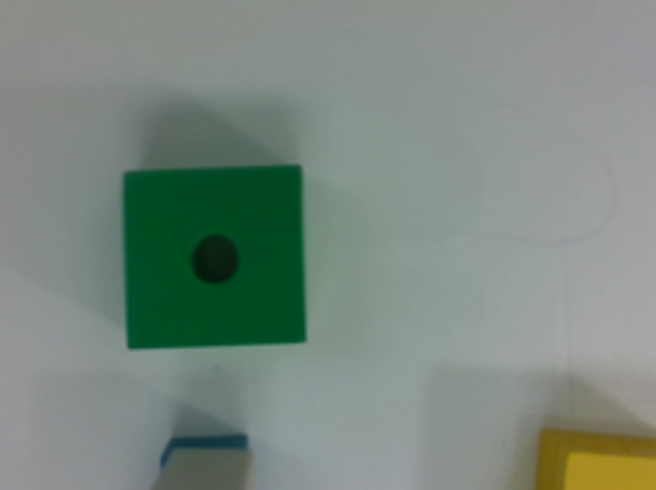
Could you tell me how far apart the spot at (396, 466) and the spot at (197, 333) really are? A rough figure will do. Answer in a sentence.
Answer: The spot at (396, 466) and the spot at (197, 333) are 9 cm apart.
Estimate the real-world distance between the spot at (265, 210) and the spot at (602, 205). A rough figure will do. Answer in a sentence.
Answer: The Euclidean distance from the spot at (265, 210) to the spot at (602, 205) measures 13 cm.
Camera-to-spot at (330, 385) range? A rough figure will do. Answer in a sentence.
Answer: From the lens, the spot at (330, 385) is about 31 cm away.
Work out how far the spot at (270, 12) is from the spot at (529, 488). A rough figure will do. Answer in a sentence.
Answer: The direct distance between the spot at (270, 12) and the spot at (529, 488) works out to 20 cm.
Could you estimate how far the spot at (265, 210) is from the camera? A rough figure will do. Answer in a sentence.
Answer: Looking through the camera, the spot at (265, 210) is about 28 cm away.
what is distance of the spot at (197, 333) to the camera
A rough figure will do. Answer in a sentence.
Answer: The spot at (197, 333) is at a depth of 28 cm.
What distance is the spot at (270, 12) from the camera at? A rough figure will do. Answer in a sentence.
Answer: The depth of the spot at (270, 12) is 31 cm.
